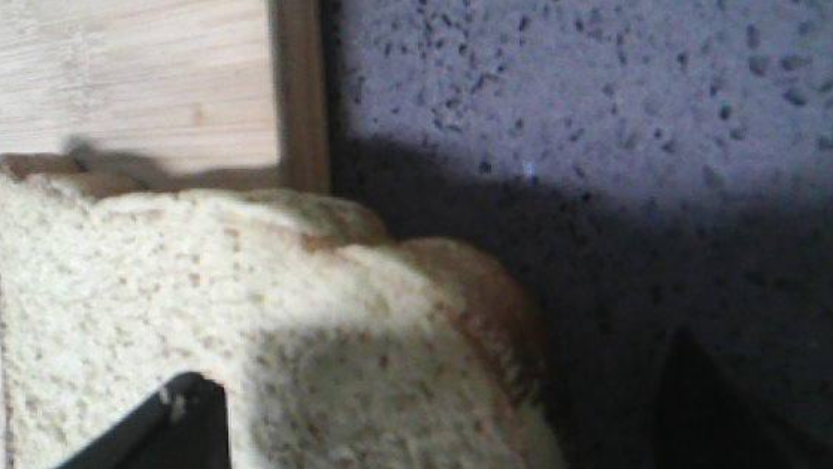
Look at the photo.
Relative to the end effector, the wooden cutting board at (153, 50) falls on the left.
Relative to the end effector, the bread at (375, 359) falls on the left.
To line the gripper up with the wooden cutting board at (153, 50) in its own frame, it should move 6.4 cm left and 4.8 cm up.
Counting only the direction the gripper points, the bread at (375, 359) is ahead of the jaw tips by 0.8 cm.
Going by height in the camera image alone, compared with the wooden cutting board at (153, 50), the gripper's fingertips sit lower.
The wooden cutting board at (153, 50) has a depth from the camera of 16.7 cm.
